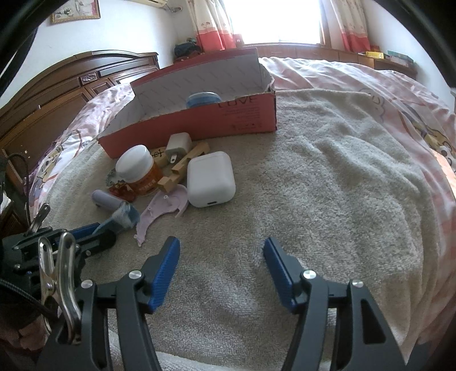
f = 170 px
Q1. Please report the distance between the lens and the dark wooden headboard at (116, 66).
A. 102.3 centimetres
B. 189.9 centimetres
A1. A

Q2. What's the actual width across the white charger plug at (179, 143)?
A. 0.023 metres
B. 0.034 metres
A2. B

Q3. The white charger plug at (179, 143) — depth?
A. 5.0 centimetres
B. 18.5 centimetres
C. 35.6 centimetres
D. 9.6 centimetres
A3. B

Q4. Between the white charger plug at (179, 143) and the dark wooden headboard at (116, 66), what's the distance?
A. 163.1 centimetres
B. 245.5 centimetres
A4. A

